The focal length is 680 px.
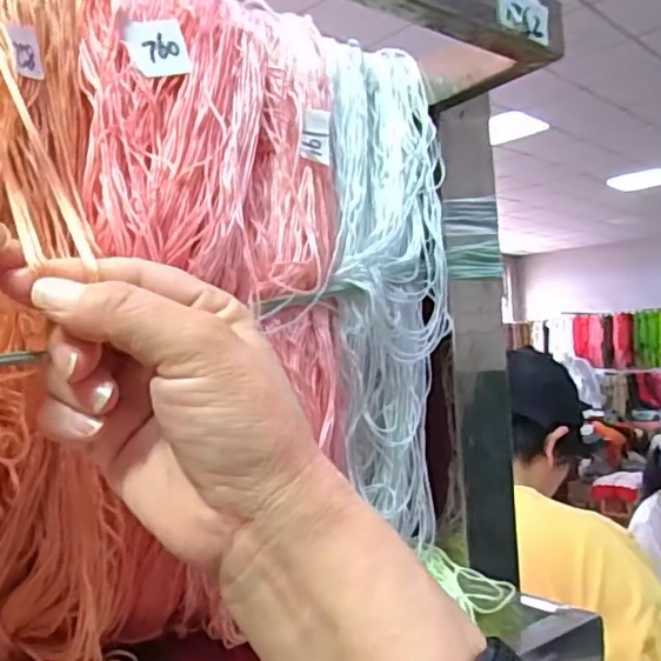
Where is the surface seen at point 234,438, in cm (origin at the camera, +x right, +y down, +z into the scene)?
(-2.7, 3.0, 19.1)

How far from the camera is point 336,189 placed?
1.154 feet

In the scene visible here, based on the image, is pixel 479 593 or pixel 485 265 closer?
pixel 479 593

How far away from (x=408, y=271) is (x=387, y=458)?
0.330ft

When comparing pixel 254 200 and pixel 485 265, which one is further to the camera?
pixel 485 265

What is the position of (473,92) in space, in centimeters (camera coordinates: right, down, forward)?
(7.8, -13.0, 37.3)

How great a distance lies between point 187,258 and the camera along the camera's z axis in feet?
0.926

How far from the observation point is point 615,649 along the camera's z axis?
2.618 ft

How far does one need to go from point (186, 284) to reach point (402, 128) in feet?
0.681

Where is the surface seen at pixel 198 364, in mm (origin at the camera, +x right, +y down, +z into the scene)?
(-37, 9, 192)

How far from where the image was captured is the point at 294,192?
12.83 inches

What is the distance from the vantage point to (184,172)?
288 mm

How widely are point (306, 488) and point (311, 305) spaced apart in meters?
0.143

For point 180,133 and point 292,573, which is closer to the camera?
point 292,573

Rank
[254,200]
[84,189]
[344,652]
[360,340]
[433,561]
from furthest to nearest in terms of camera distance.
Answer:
[433,561] → [360,340] → [254,200] → [84,189] → [344,652]

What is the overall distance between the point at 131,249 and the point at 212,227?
0.040 meters

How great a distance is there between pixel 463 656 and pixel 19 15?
274mm

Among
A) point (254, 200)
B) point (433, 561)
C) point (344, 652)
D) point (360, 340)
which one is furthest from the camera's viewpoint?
point (433, 561)

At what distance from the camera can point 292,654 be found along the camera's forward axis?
19.4 centimetres

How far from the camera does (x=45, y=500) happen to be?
25.5cm

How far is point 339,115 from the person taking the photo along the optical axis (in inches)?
14.08

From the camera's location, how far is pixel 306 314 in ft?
1.076

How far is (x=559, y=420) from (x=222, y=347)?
85.2cm
